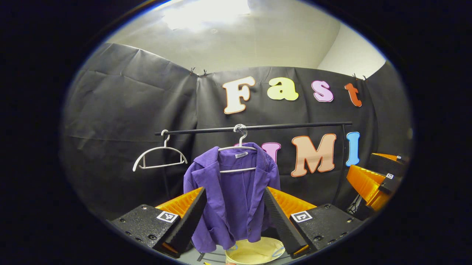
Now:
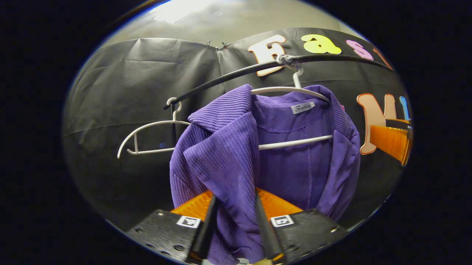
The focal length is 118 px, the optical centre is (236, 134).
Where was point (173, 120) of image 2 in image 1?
[165, 146]
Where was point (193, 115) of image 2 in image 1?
[196, 160]
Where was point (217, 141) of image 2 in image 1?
[206, 170]
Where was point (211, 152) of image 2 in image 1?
[203, 173]
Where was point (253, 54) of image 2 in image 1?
[225, 91]
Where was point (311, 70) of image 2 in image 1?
[265, 115]
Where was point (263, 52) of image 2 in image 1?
[234, 92]
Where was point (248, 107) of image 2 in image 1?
[217, 158]
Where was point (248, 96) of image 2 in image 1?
[217, 152]
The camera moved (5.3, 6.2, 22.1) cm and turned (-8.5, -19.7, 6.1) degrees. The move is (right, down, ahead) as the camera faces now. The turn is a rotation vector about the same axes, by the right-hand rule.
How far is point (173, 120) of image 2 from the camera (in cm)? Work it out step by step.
In image 1: (165, 146)
Lens distortion: too large to triangulate
Estimated depth ≈ 32.9 cm
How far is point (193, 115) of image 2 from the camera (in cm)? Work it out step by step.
In image 1: (196, 160)
Lens distortion: too large to triangulate
Estimated depth ≈ 11.7 cm
